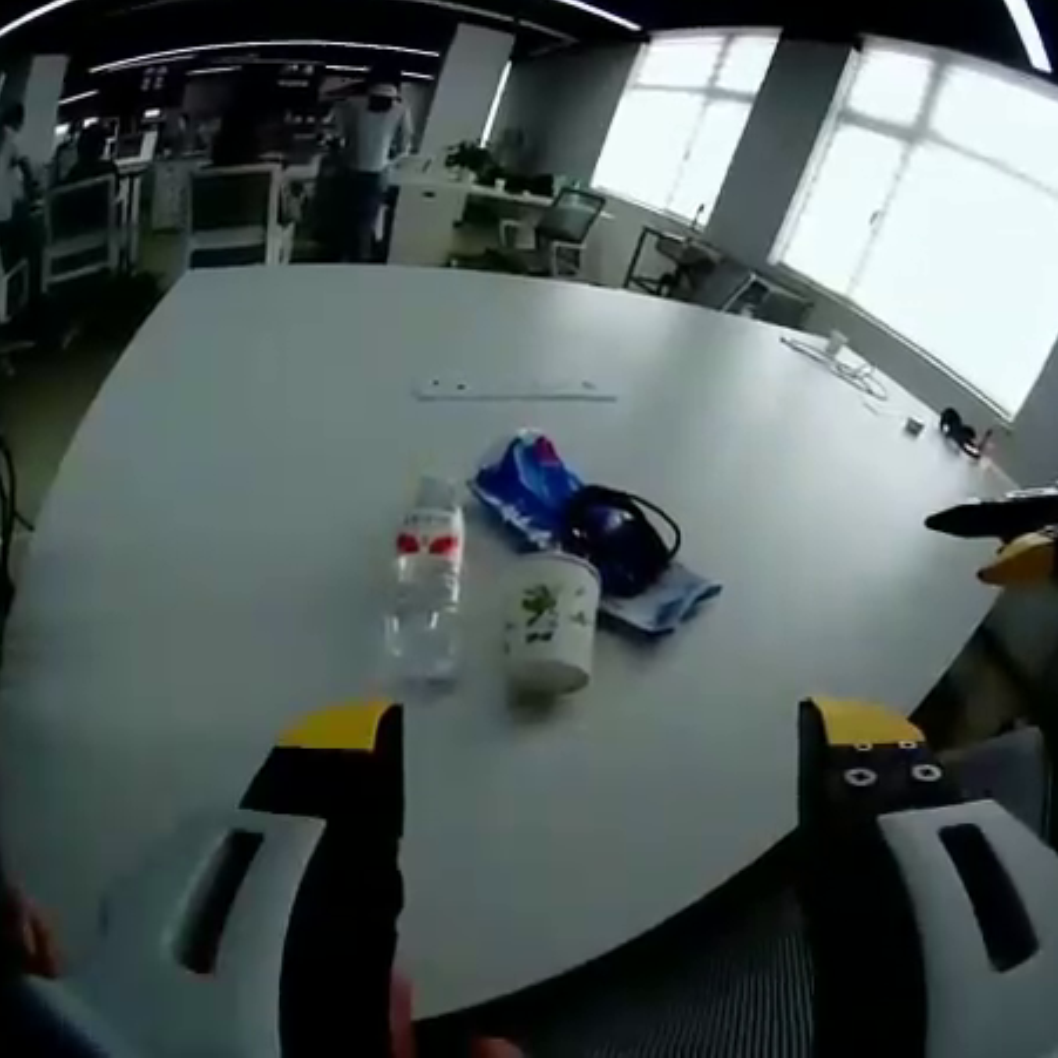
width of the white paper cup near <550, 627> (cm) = 6.3
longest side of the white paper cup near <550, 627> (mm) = 95
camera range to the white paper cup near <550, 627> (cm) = 29.9
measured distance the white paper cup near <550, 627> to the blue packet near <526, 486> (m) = 0.164
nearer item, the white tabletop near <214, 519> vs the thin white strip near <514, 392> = white tabletop
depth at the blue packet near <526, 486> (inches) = 17.0
